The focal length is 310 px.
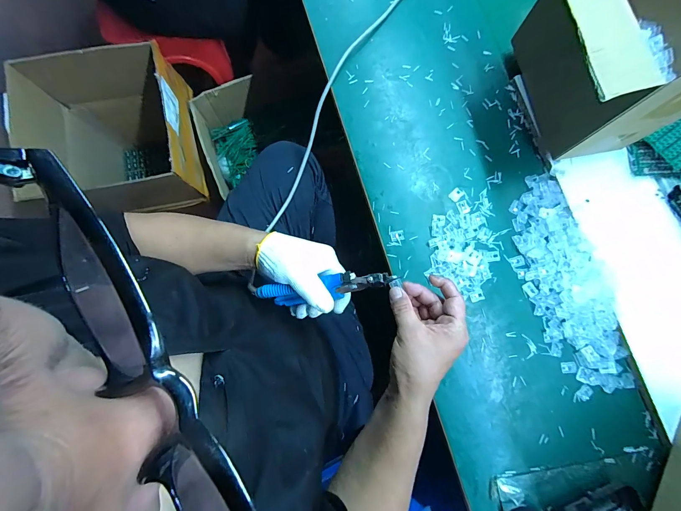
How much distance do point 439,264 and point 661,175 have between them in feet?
1.244

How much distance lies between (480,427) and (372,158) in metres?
0.446

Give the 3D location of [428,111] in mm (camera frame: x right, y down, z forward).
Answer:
(150, -245, 528)

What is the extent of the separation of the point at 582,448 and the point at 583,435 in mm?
18

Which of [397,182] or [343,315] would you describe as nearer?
[397,182]

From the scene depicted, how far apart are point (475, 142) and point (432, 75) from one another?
13.8 cm

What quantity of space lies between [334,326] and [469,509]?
33.8cm

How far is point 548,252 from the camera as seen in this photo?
476mm

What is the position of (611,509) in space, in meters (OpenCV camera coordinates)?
(0.376, 0.352, 0.429)

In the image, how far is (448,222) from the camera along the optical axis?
0.497 metres

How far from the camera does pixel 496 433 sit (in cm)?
45.5

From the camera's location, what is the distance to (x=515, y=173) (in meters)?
0.511

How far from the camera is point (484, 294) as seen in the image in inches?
19.04

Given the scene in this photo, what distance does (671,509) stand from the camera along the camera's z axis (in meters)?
0.399

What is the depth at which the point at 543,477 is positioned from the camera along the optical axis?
445 millimetres

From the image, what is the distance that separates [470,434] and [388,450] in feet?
0.562

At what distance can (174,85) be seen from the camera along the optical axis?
0.816 metres

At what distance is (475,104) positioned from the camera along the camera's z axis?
530 mm

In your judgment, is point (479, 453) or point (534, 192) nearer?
point (479, 453)

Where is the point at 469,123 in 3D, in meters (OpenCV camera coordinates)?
(0.219, -0.223, 0.527)

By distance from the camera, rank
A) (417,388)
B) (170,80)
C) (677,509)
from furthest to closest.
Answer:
1. (170,80)
2. (677,509)
3. (417,388)

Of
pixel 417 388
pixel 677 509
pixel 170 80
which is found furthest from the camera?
pixel 170 80

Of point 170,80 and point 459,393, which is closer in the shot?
point 459,393
